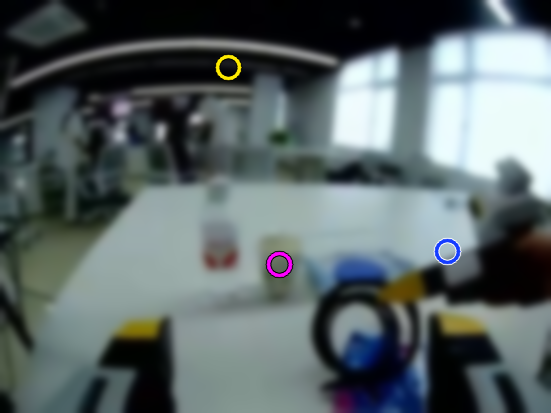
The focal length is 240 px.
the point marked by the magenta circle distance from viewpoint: 12.9 inches
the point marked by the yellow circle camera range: 194.3 inches
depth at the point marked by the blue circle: 20.6 inches
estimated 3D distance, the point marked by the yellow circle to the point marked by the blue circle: 229.0 inches
